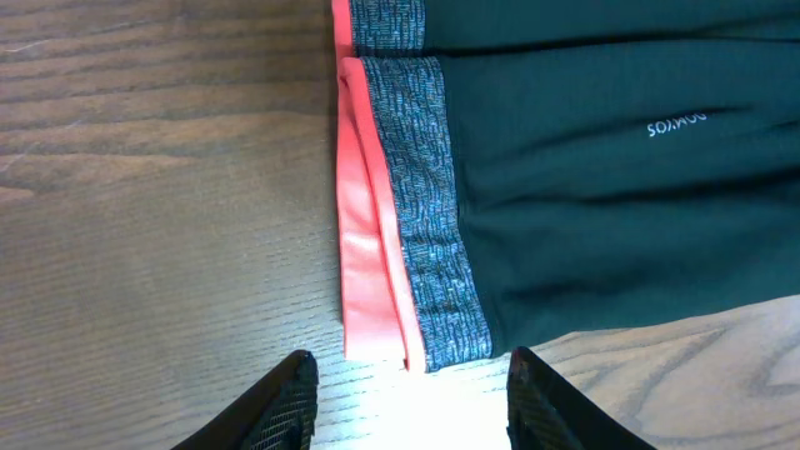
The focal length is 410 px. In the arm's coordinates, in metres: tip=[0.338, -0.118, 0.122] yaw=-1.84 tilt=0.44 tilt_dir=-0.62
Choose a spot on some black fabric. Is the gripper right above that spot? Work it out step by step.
Black fabric: at (629, 220)
Spot straight below the gripper: (366, 284)
Error right in the picture ≈ 0.153 m
Error up in the picture ≈ 0.032 m
Picture right, in the arm's axes = (cos(yaw), sin(yaw)) = (cos(-1.84), sin(-1.84)) = (-0.266, -0.964)
Picture up, in the arm's axes = (-sin(yaw), cos(yaw)) = (0.964, -0.266)
Move = error right × picture right + error up × picture up = 0.153 × (-0.266, -0.964) + 0.032 × (0.964, -0.266) = (-0.010, -0.156) m
Target = tip + move = (0.338, -0.118) + (-0.010, -0.156) = (0.328, -0.274) m
Length of the move = √((-0.010)² + (-0.156)²) = 0.156 m
Lined up (within 0.02 m)? 0.156 ≥ 0.02, so no
